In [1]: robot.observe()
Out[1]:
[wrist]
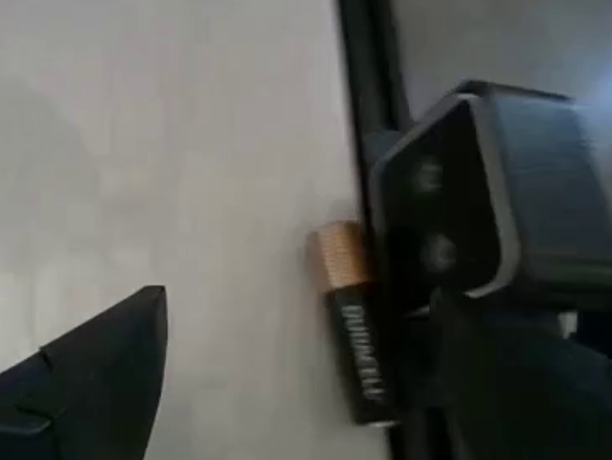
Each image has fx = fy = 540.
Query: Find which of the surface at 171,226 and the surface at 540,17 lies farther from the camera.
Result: The surface at 540,17
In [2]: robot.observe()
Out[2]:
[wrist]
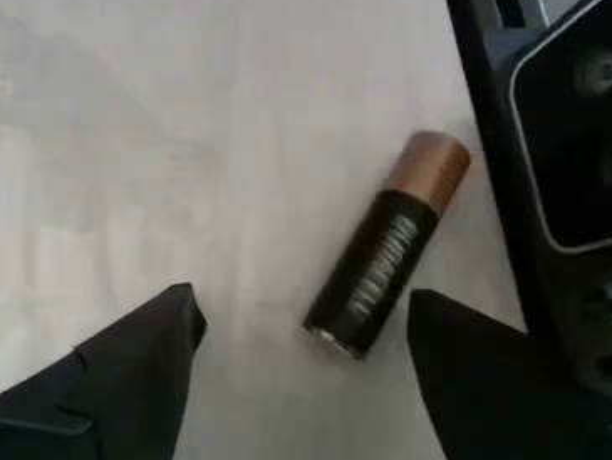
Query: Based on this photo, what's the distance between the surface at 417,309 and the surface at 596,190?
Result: Approx. 4.5 cm
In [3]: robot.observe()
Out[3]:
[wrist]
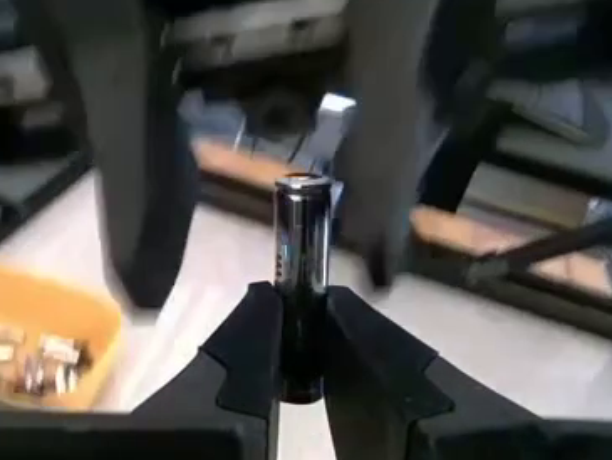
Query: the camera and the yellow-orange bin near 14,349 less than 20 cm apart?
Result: No
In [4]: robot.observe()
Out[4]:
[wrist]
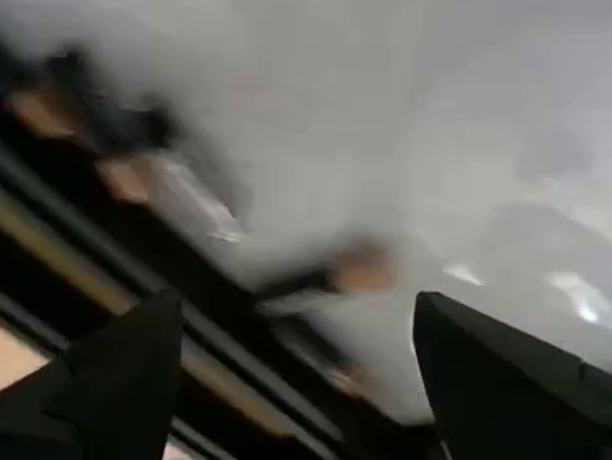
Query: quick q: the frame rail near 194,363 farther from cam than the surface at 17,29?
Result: Yes
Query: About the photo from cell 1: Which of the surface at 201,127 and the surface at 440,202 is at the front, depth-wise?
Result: The surface at 440,202
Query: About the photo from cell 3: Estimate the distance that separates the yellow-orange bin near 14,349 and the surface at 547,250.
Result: Approx. 56.8 cm
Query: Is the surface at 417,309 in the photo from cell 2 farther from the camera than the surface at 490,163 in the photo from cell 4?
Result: No
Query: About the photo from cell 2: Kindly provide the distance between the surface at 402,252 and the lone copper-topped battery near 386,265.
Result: Approx. 0.5 cm
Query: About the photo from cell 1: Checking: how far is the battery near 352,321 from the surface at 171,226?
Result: Approx. 5.3 cm
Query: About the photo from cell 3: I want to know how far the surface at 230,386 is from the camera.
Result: Approx. 6.6 cm
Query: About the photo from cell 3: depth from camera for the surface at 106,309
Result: Approx. 45.5 cm
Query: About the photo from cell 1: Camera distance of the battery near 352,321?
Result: Approx. 13.9 cm
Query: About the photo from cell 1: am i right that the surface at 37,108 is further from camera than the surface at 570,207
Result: Yes
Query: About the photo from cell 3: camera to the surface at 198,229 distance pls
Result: Approx. 66.6 cm
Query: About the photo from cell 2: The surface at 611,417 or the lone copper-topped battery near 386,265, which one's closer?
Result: The surface at 611,417
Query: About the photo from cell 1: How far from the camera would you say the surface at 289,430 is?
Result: Approx. 13.2 cm
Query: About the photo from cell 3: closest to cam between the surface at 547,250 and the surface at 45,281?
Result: The surface at 45,281
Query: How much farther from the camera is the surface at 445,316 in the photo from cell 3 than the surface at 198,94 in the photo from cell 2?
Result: 52.6 cm
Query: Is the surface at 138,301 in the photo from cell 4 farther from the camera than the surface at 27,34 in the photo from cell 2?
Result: Yes
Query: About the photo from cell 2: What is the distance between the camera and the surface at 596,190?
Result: Approx. 11.5 cm
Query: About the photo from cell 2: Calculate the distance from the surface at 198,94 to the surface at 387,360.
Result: Approx. 7.2 cm
